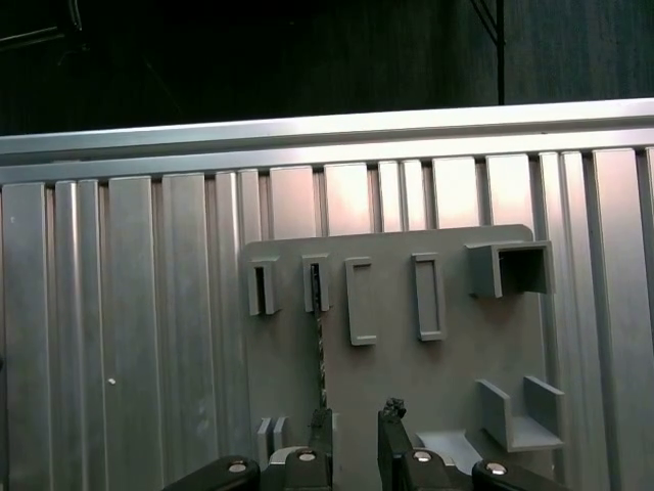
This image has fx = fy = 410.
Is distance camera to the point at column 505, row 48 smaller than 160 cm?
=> Yes
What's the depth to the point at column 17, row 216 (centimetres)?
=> The depth is 29.3 cm.
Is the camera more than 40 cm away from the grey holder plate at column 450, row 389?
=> No
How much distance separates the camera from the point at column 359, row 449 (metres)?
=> Its depth is about 0.282 m.
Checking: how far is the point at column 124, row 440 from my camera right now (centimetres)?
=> 28.7 cm from the camera.
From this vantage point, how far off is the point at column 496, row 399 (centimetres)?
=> Maybe 25.6 cm.
